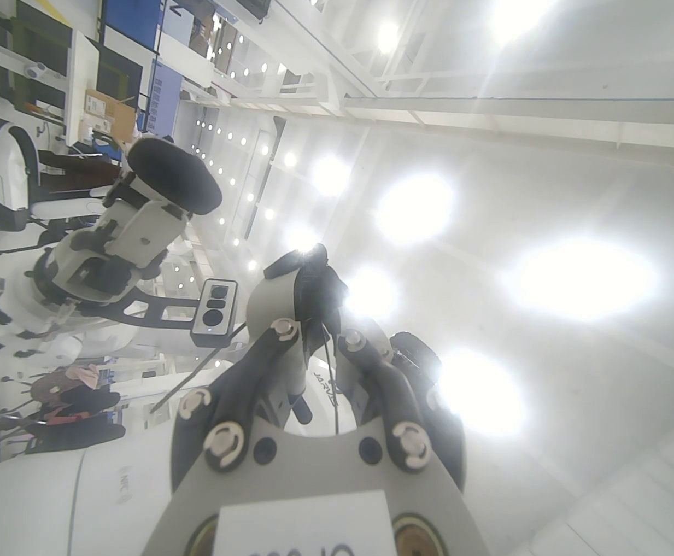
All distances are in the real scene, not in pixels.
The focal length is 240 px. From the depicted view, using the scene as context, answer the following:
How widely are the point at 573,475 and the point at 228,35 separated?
9762 mm

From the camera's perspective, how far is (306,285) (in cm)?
11.2

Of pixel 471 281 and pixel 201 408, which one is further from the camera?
pixel 471 281

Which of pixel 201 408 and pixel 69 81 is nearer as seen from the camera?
pixel 201 408

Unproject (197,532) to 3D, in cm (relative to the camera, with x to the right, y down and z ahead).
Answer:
(-2.8, 5.1, 4.8)

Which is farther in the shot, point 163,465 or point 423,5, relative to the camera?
point 423,5

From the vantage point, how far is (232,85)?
235.18 inches

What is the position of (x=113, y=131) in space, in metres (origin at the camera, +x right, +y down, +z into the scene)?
(-1.553, -1.014, 1.594)

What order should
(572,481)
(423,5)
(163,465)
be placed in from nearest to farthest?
(163,465) < (572,481) < (423,5)

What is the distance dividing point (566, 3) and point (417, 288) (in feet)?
11.27

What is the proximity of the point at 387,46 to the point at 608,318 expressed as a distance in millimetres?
4918

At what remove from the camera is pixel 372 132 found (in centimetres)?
443.3

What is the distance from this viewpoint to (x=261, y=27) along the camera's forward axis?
4.19 metres

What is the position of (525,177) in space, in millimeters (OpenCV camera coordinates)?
(2205, -1185, 2998)

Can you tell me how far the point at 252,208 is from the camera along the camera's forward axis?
6455mm

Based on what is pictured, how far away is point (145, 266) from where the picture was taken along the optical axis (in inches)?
6.33

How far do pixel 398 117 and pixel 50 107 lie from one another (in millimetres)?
4245

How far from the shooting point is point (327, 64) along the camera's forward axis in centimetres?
454.1

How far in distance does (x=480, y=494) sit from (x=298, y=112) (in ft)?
25.40

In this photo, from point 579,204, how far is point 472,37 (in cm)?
258.1

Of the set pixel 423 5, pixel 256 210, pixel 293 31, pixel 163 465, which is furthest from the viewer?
pixel 256 210

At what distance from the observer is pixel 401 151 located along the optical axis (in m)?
4.04

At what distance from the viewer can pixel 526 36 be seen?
9.566ft
